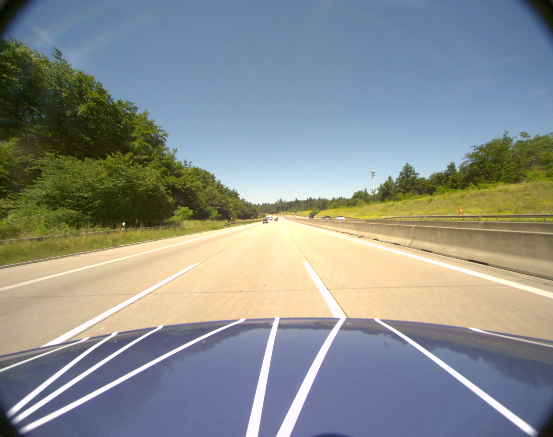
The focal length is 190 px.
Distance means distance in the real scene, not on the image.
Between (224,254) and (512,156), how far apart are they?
76.6 m

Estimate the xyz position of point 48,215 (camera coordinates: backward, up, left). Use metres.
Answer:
(-12.94, 0.36, 15.25)

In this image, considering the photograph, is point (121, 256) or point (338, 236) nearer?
point (121, 256)

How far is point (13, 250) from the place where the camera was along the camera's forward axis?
8312 mm

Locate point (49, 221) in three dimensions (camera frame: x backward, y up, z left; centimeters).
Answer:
(-1286, -6, 1513)

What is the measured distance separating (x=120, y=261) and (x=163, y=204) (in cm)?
1764

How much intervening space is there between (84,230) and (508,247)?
68.9 ft

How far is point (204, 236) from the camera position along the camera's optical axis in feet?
64.5

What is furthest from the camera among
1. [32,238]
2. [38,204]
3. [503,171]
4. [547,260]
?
[503,171]

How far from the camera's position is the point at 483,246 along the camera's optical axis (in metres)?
5.80

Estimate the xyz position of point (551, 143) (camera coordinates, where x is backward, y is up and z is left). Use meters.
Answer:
(-49.48, 19.73, -69.88)

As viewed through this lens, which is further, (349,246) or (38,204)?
(38,204)

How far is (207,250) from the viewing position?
35.2 ft

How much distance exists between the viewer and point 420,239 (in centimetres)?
841

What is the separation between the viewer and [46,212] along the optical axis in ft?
42.8

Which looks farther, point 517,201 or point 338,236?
point 517,201

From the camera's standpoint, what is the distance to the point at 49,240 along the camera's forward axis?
1074cm

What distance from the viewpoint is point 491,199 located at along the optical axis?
30.5m

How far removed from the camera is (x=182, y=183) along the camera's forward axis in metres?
37.0

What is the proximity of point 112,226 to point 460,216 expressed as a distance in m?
41.2

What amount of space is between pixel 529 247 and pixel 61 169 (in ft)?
80.2

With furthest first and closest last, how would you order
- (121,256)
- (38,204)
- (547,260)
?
(38,204) > (121,256) > (547,260)

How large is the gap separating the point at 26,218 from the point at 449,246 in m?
23.5
